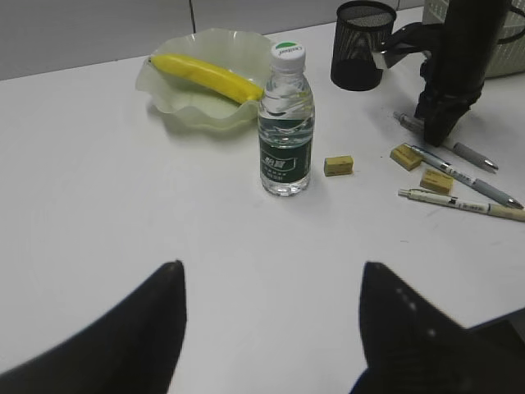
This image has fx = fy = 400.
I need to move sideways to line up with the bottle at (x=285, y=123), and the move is 1.8 centimeters to the right.
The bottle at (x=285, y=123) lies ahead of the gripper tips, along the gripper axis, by 28.6 centimeters.
